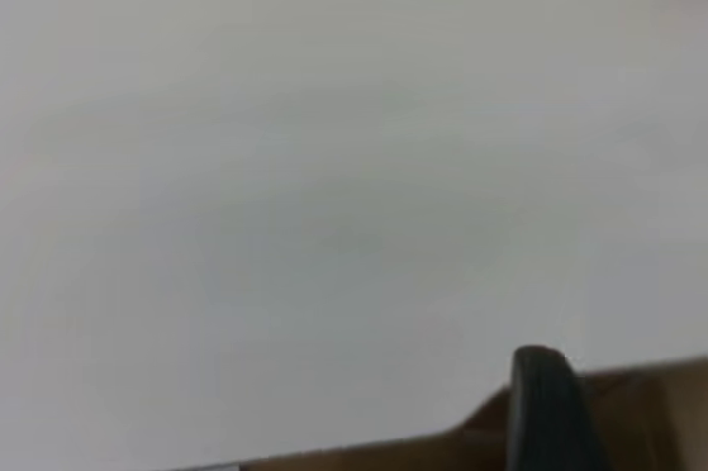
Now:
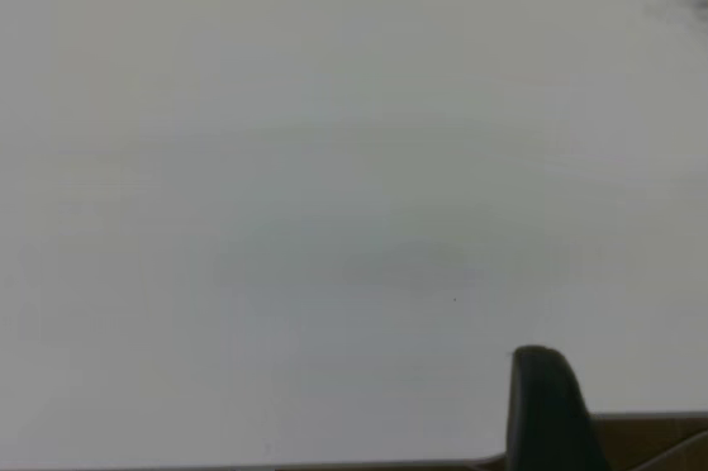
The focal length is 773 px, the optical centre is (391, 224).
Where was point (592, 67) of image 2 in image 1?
[506, 22]
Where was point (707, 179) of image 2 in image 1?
[629, 125]
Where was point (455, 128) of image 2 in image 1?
[373, 97]
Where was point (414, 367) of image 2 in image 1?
[355, 348]
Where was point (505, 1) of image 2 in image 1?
out of view
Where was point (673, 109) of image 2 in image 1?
[590, 58]
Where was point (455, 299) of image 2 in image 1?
[389, 274]
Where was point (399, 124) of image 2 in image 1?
[315, 99]
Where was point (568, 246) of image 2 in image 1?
[498, 207]
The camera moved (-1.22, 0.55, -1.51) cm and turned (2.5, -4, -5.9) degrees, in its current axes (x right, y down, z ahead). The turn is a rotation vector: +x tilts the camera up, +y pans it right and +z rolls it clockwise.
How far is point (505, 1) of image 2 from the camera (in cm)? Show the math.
In image 1: out of view, so can't triangulate
Estimated depth ≈ 60.5 cm
